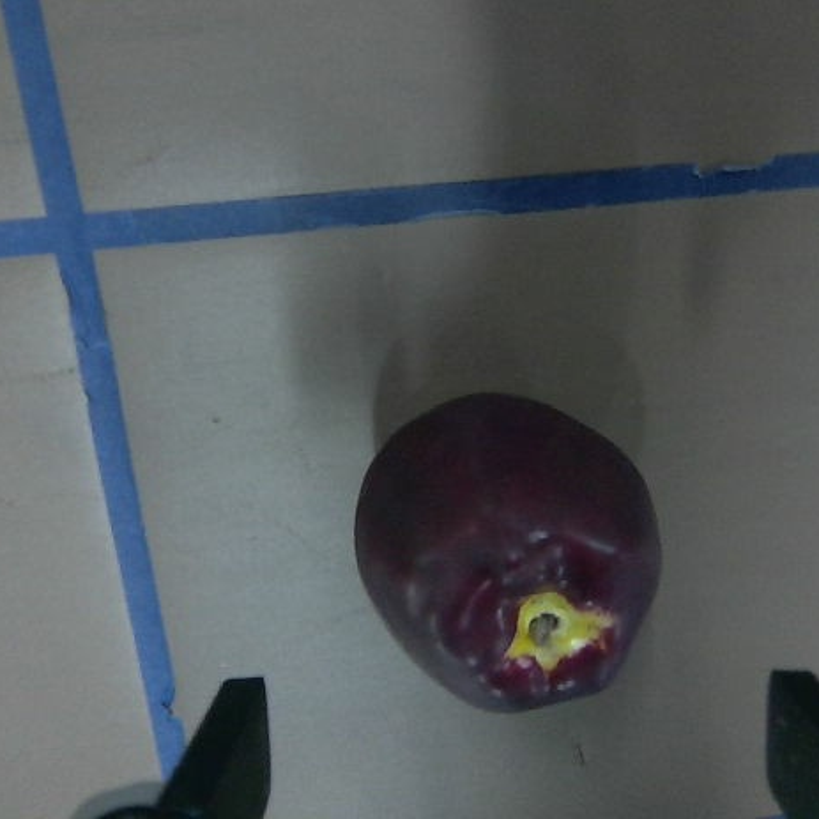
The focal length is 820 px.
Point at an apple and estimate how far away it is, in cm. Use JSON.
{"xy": [508, 543], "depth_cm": 18.2}
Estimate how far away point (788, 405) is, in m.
0.256
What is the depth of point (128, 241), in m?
0.226
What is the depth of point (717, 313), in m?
0.245
